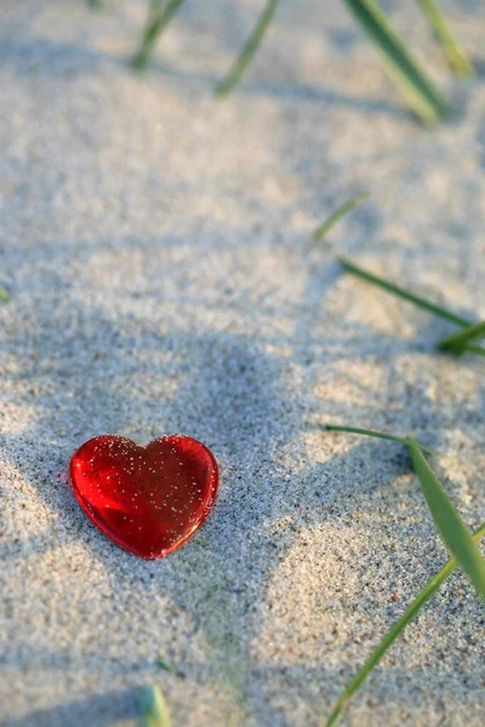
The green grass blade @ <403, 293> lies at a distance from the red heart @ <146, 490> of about 62 millimeters.
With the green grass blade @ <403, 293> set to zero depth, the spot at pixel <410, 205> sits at 30 millimeters.
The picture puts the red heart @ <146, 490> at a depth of 166 millimeters.
